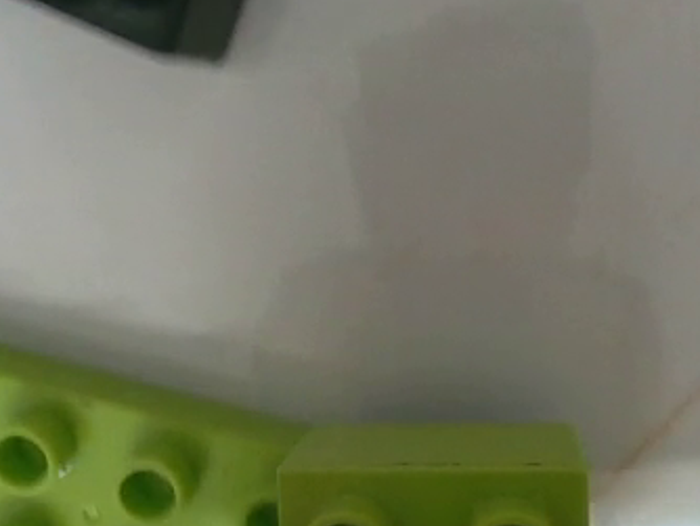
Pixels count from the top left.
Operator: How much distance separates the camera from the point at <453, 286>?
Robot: Somewhere near 0.105 meters.
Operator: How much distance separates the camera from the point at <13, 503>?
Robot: Somewhere near 0.108 meters.
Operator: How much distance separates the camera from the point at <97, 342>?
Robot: Somewhere near 0.114 meters.
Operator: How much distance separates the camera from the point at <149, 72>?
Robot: Somewhere near 0.106 meters.
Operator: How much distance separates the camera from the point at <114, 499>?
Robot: Somewhere near 0.103 meters.
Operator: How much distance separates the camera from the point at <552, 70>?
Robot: Somewhere near 0.098 meters.
